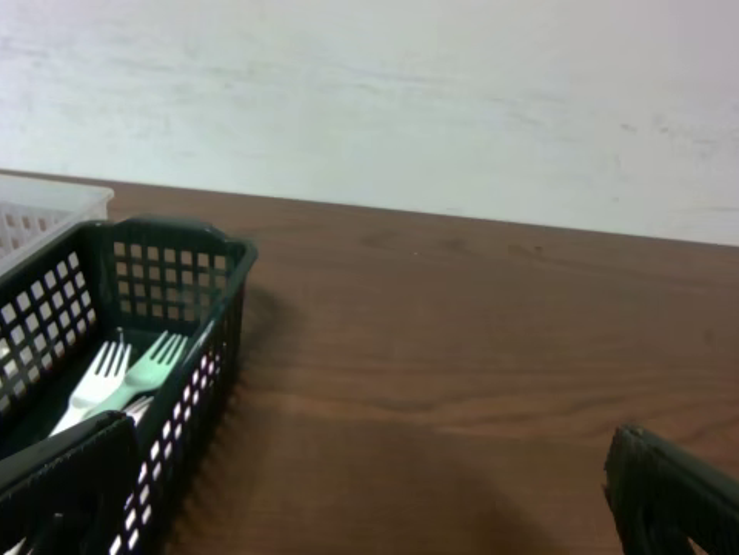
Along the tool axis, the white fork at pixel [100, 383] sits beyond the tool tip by 195 millimetres.
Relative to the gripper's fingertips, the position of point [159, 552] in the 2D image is lower.
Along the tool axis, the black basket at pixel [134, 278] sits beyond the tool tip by 251 millimetres.
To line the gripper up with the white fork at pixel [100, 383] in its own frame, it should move 177 millimetres left and 129 millimetres down.
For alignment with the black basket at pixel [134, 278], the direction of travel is left.
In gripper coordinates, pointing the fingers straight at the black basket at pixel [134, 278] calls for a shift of 169 millimetres left and 79 millimetres down.
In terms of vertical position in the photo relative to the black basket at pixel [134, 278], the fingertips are further down.
